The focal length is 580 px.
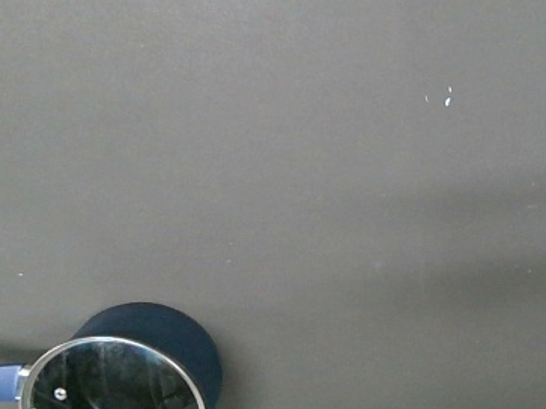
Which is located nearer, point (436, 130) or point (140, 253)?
point (436, 130)

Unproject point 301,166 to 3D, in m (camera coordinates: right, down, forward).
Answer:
(0.027, -0.035, 0.541)

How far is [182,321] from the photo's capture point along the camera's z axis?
59.2 cm

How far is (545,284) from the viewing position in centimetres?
53.9

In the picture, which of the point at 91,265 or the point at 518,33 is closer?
the point at 518,33

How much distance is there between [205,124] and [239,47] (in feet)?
0.246

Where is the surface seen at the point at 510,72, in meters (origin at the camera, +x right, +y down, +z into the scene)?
(0.207, -0.115, 0.494)

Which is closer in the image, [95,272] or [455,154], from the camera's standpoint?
[455,154]

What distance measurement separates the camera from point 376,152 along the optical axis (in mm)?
529

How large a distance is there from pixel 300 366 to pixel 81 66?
0.353 metres

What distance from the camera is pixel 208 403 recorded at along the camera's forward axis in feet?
1.791

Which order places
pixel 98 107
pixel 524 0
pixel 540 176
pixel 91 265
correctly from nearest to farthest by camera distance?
1. pixel 524 0
2. pixel 540 176
3. pixel 98 107
4. pixel 91 265

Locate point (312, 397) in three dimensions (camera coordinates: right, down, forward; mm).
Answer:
(41, 205, 606)

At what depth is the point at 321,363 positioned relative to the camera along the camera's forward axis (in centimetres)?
59.4

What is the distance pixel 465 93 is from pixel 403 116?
57mm

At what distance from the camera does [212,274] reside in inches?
22.93

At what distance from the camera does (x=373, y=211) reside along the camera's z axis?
0.543 metres

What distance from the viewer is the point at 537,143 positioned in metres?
0.506

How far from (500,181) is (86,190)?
0.388m

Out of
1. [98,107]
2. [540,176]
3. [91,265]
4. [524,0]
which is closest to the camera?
[524,0]

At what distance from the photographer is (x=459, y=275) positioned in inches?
21.60

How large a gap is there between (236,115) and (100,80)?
12.5 cm

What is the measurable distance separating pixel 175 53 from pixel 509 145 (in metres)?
0.308
